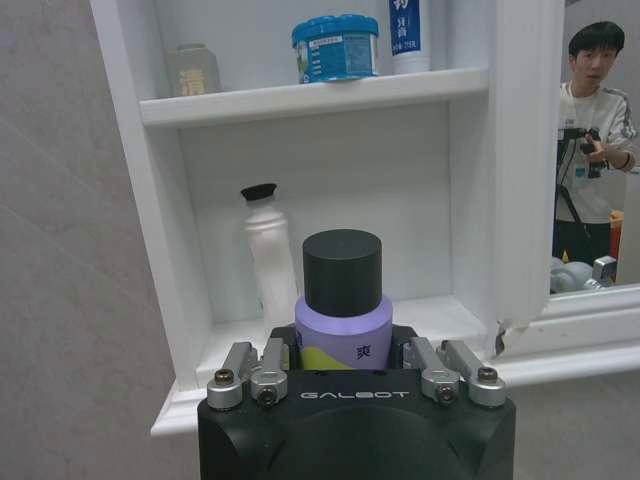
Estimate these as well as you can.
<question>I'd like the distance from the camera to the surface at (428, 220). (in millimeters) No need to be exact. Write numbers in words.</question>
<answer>Four hundred seventeen millimetres</answer>
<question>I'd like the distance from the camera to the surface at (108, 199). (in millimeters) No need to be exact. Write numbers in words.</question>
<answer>Four hundred three millimetres</answer>
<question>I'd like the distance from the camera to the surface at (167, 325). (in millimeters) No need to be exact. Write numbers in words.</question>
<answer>Three hundred twenty-five millimetres</answer>
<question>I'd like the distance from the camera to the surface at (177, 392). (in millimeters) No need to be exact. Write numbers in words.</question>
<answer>Three hundred forty-nine millimetres</answer>
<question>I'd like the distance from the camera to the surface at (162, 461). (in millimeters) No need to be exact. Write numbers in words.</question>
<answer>Four hundred seventy-five millimetres</answer>
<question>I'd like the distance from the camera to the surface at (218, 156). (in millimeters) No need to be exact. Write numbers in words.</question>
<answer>Three hundred eighty-six millimetres</answer>
